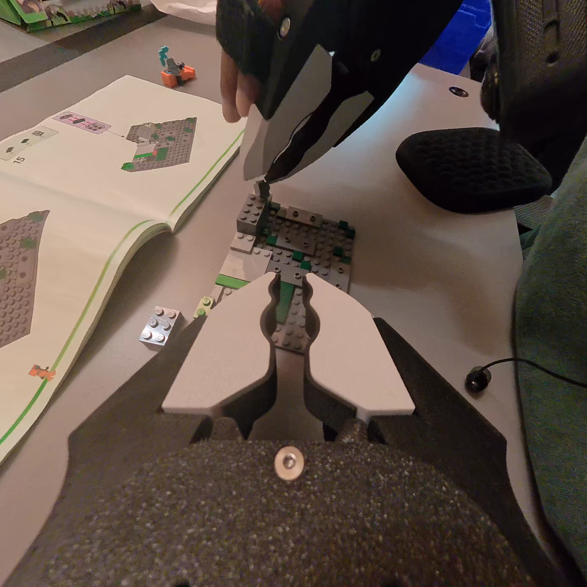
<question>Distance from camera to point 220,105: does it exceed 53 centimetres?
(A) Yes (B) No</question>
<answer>(B)</answer>
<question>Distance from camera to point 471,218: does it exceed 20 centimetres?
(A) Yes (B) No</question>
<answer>(A)</answer>
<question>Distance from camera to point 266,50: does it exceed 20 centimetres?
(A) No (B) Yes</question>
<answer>(A)</answer>
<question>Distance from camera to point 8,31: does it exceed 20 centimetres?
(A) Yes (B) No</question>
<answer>(A)</answer>
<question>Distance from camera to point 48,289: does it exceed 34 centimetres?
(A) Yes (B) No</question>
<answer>(B)</answer>
